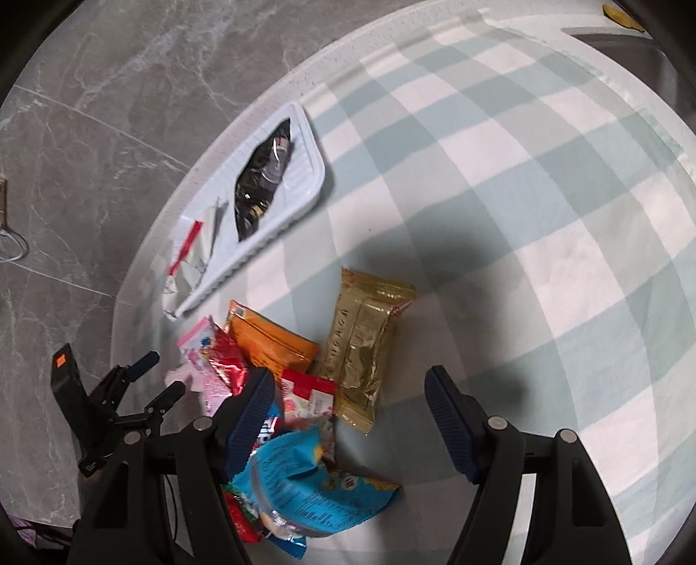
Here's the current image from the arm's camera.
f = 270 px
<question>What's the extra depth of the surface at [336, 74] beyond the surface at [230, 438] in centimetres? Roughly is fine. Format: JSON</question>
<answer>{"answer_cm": 17}</answer>
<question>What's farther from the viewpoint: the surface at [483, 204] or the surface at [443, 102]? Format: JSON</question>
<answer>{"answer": "surface at [443, 102]"}</answer>
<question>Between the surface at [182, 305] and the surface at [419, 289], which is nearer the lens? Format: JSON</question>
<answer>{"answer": "surface at [419, 289]"}</answer>
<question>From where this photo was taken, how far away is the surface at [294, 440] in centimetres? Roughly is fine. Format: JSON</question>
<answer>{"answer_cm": 13}</answer>
